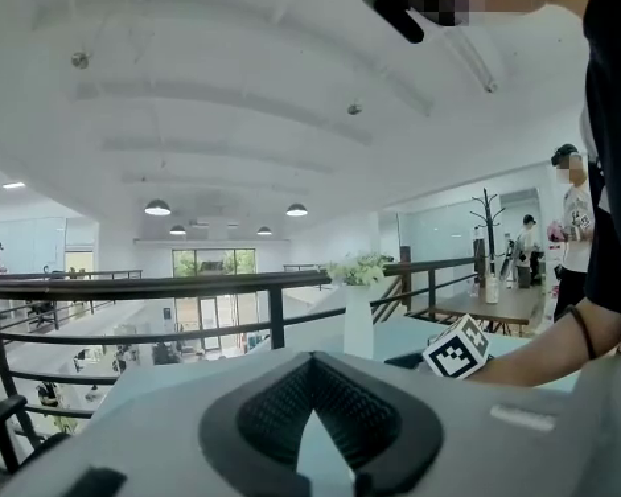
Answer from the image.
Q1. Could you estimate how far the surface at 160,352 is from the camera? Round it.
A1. approx. 5.2 meters

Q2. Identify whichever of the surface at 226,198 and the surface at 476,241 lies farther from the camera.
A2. the surface at 226,198

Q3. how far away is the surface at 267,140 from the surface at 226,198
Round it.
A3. approx. 2.7 meters

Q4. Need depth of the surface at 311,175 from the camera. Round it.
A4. approx. 5.4 meters

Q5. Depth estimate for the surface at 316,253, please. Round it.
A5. approx. 6.1 meters

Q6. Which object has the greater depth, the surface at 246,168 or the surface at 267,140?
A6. the surface at 246,168

